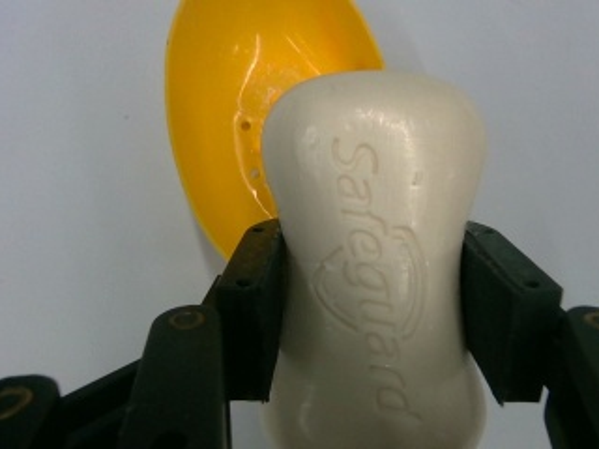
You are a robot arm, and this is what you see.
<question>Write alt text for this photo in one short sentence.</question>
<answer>A black gripper holds a pale Safeguard soap bar in front of a yellow dish on a white surface.</answer>
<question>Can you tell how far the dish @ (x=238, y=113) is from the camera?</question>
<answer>approx. 15.2 centimetres</answer>
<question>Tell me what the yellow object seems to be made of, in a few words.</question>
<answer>Shiny plastic</answer>
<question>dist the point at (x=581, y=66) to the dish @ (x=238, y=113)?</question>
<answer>approx. 17.9 centimetres</answer>
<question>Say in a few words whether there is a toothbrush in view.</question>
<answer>No, there isn't one.</answer>
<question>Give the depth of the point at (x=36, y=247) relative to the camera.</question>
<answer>approx. 18.7 centimetres</answer>
